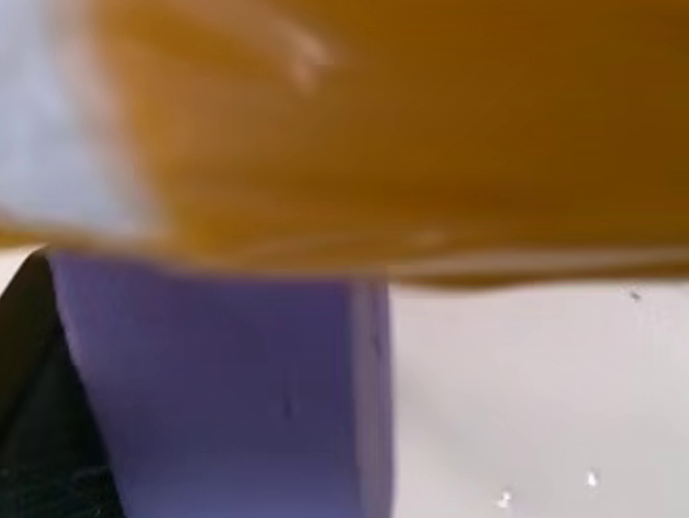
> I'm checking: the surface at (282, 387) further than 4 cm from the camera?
yes
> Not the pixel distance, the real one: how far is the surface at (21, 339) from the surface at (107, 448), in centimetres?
approximately 1.2 cm
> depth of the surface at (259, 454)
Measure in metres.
approximately 0.071 m
